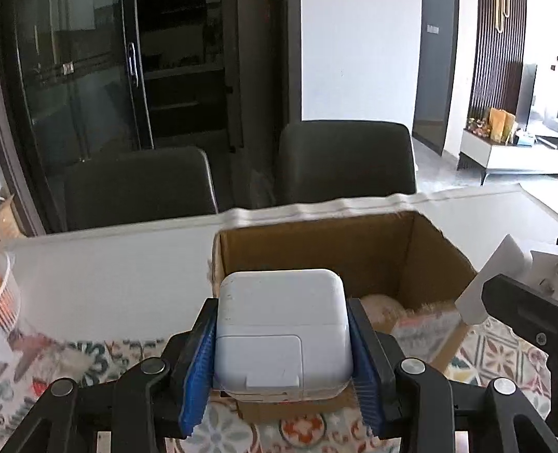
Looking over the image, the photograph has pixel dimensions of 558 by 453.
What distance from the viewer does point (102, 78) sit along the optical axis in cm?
119.9

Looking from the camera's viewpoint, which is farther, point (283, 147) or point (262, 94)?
point (262, 94)

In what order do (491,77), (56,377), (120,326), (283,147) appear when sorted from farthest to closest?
(491,77) > (283,147) > (120,326) > (56,377)

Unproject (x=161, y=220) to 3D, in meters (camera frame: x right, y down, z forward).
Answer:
(-0.241, -0.013, 0.625)

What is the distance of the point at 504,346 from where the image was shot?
0.339m

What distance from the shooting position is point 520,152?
2.122 m

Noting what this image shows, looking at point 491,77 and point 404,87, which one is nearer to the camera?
point 404,87

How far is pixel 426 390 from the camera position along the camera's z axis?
0.062 meters

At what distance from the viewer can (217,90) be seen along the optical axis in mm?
2962

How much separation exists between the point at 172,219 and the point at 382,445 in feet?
1.878

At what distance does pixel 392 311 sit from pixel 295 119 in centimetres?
118.6

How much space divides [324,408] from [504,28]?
3.129 metres

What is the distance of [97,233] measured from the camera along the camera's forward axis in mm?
589

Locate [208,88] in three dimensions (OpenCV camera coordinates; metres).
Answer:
(-0.704, -1.377, 2.941)

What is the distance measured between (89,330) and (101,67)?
1295 mm

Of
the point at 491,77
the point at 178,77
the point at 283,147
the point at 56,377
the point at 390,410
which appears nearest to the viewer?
the point at 390,410

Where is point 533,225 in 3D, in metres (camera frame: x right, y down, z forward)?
(0.595, -0.001, 0.574)

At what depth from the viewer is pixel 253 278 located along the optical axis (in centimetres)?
10.8

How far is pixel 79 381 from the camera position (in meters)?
0.311

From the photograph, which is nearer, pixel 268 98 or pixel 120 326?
pixel 120 326

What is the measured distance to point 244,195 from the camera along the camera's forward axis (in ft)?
5.989

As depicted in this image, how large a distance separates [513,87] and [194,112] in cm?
317.7

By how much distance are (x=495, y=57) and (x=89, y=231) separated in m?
3.095
